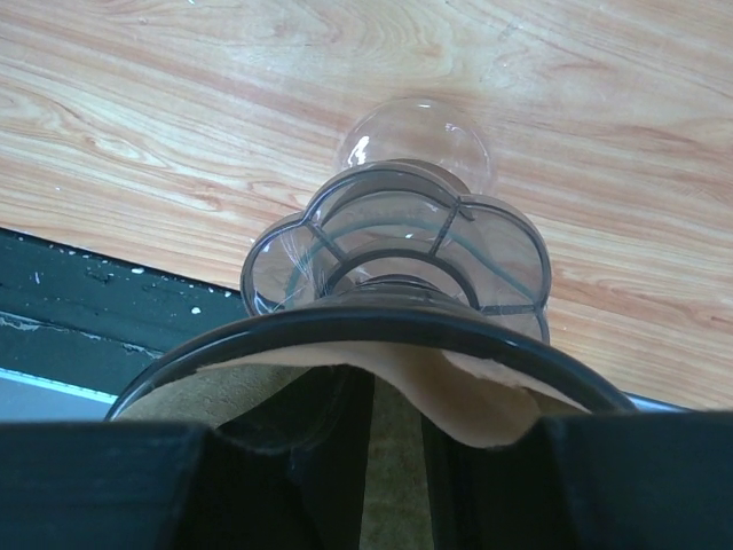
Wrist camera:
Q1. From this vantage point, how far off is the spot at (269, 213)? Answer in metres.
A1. Roughly 0.294 m.

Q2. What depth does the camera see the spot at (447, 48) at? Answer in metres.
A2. Roughly 0.236 m.

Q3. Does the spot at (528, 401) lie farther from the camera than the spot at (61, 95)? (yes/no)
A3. No.

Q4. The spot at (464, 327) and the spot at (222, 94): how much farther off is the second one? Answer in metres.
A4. Roughly 0.174 m.

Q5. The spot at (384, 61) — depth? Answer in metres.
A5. Roughly 0.243 m.

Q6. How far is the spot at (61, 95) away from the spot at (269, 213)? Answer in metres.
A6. Roughly 0.125 m.

